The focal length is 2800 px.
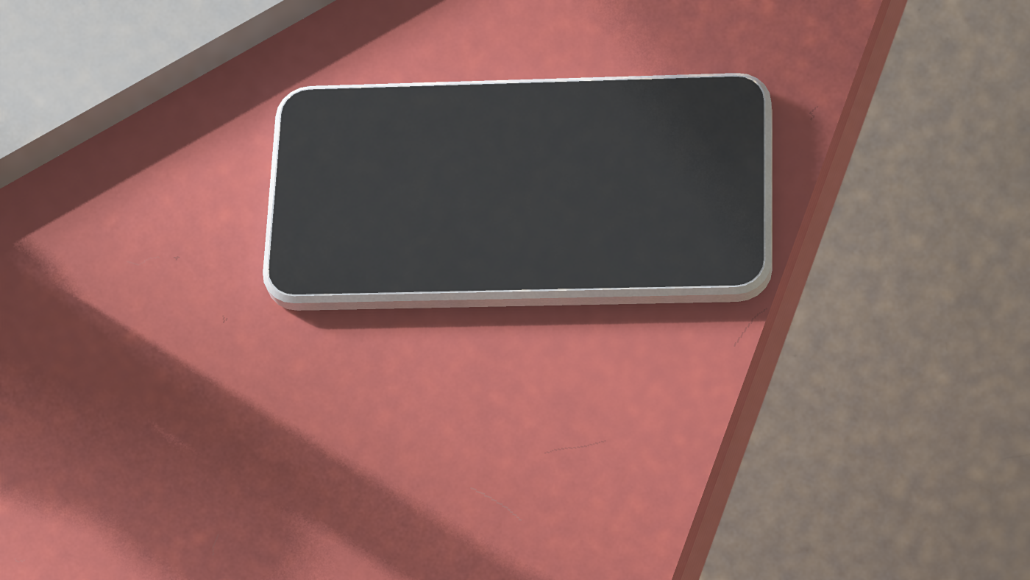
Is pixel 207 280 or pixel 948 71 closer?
pixel 207 280

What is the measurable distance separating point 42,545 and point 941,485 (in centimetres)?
91.8

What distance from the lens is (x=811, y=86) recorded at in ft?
2.617

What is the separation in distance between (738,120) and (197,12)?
0.532ft

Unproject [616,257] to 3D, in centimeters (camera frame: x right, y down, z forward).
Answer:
(2.8, -0.9, 77.4)

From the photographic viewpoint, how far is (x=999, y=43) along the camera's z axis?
172.0 centimetres

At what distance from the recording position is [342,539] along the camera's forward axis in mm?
759

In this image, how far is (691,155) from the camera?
78.4cm

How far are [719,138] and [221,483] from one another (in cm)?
16.9

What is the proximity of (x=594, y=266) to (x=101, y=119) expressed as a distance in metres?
0.155

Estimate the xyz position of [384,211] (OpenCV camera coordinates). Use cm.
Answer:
(-3.7, -2.2, 79.0)

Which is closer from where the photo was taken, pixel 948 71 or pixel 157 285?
pixel 157 285

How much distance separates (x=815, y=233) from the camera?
79.6 cm

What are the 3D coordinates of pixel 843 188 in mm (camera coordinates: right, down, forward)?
(199, -61, 1693)

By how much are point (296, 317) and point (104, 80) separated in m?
0.093

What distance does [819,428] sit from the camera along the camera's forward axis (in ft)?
5.350

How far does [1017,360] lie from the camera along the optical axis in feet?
5.356

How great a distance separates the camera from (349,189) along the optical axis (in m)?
0.794

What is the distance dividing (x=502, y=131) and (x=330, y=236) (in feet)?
0.188

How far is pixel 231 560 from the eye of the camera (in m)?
0.761
